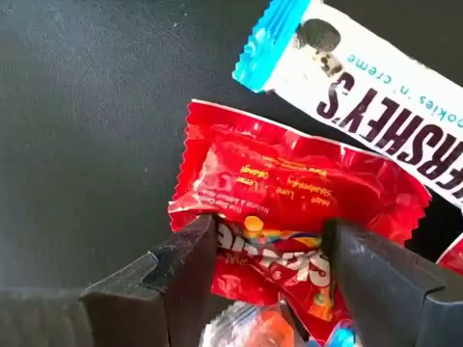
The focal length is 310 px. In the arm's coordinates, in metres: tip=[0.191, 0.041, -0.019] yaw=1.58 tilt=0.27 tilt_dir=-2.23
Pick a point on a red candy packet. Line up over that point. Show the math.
Red candy packet: pixel (280, 178)
Where the gripper would land: (279, 230)
Offset right in the image: about 0.002 m
Offset up in the image: about 0.021 m
Image right, in the arm's axes = (cos(yaw), sin(yaw)) = (cos(1.58), sin(1.58)) = (-0.009, 1.000)
Image up, in the arm's axes = (-sin(yaw), cos(yaw)) = (-1.000, -0.009)
Move = offset right * image right + offset up * image up = 0.002 * (-0.009, 1.000) + 0.021 * (-1.000, -0.009) = (-0.021, 0.002) m
Goal = tip + move = (0.191, 0.041) + (-0.021, 0.002) = (0.170, 0.043) m
Length of the move = sqrt((-0.021)^2 + 0.002^2) = 0.021 m
Lined up before moving (within 0.02 m)? 0.021 >= 0.02, so no
